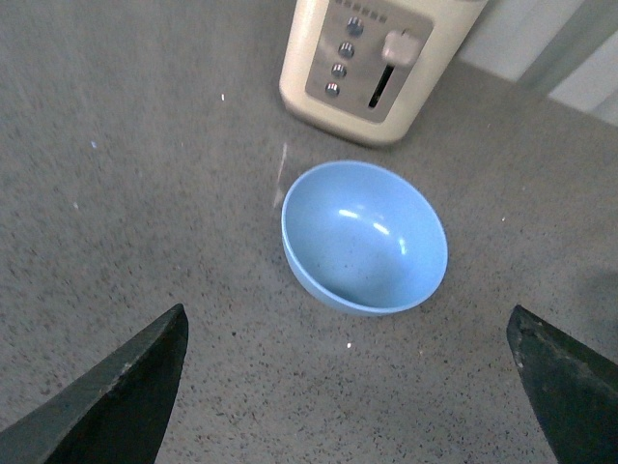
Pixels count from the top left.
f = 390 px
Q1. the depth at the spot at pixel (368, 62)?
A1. The camera is 33.2 centimeters from the spot at pixel (368, 62).

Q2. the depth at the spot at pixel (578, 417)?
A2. The camera is 7.7 centimeters from the spot at pixel (578, 417).

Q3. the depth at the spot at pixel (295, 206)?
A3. The camera is 30.8 centimeters from the spot at pixel (295, 206).

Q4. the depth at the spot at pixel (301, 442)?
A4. The camera is 25.4 centimeters from the spot at pixel (301, 442).

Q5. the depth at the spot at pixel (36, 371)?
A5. The camera is 23.9 centimeters from the spot at pixel (36, 371).

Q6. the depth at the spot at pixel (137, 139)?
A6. The camera is 36.1 centimeters from the spot at pixel (137, 139).

